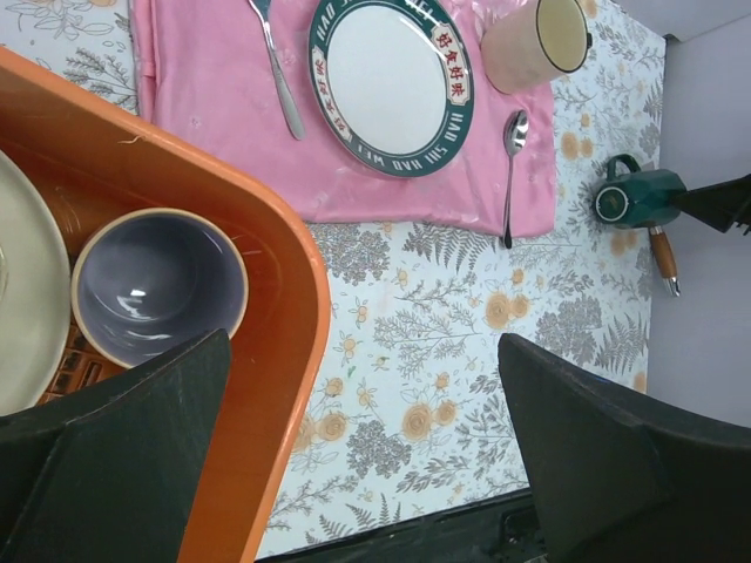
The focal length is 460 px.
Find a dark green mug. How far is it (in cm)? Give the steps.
Pixel: (631, 199)
Endpoints: (602, 184), (678, 211)
Span in pixels = √((678 − 602)² + (211 − 184)²) = 81 px
Physical span ≈ 11.5 cm
Distance from the camera = focal length × physical span ÷ span in pixels = 460 × 11.5 ÷ 81 = 65.3 cm
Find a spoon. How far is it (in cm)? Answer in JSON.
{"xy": [518, 126], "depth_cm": 55.4}
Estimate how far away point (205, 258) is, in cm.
29.8
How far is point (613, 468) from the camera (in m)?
0.08
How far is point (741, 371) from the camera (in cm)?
69.1
